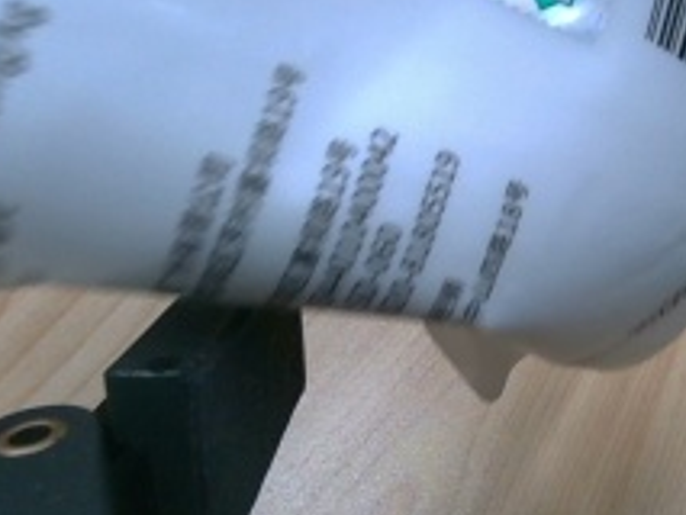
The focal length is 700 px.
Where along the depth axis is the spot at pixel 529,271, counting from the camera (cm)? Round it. The spot at pixel 529,271 has a depth from the camera of 7 centimetres.
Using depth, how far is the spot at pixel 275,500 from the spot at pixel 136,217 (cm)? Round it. In the real scene, the spot at pixel 275,500 and the spot at pixel 136,217 are separated by 11 centimetres, point to point.
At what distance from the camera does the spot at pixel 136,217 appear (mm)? The estimated depth of the spot at pixel 136,217 from the camera is 61 millimetres.
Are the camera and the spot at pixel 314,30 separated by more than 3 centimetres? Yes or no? Yes
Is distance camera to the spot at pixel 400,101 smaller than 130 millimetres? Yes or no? Yes
